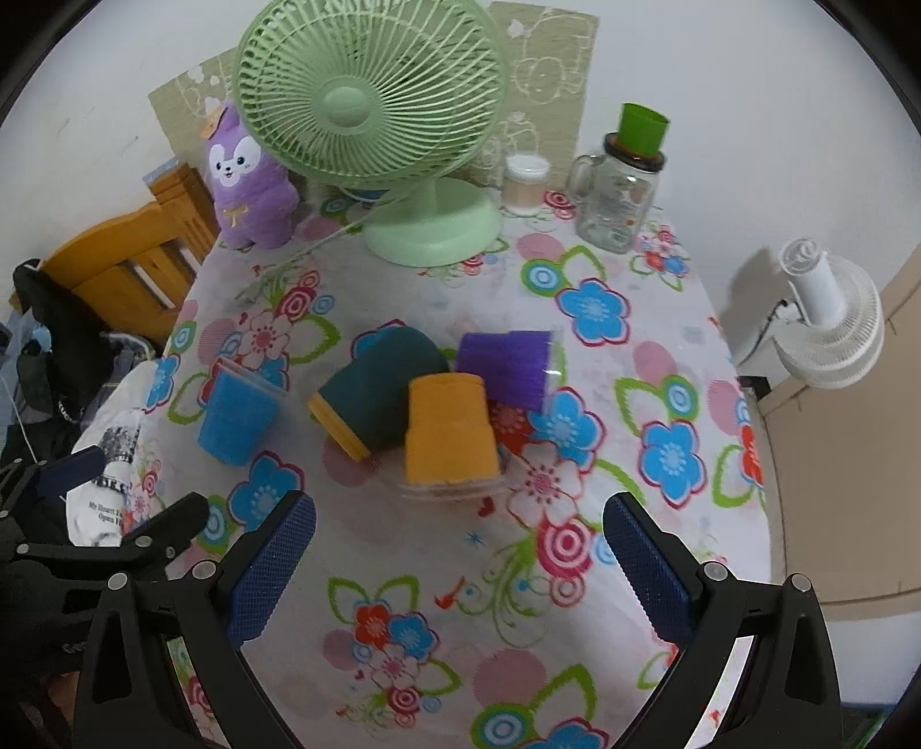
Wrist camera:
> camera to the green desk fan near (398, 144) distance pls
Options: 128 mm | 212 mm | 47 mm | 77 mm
212 mm
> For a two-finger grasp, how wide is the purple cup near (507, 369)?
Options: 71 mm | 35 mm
71 mm
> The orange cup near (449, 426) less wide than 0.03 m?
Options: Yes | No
No
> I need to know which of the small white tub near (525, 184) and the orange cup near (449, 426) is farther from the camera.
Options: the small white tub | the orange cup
the small white tub
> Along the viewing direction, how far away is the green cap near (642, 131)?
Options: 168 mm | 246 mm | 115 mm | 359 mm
246 mm
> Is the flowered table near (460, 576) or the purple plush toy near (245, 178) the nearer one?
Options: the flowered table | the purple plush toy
the flowered table
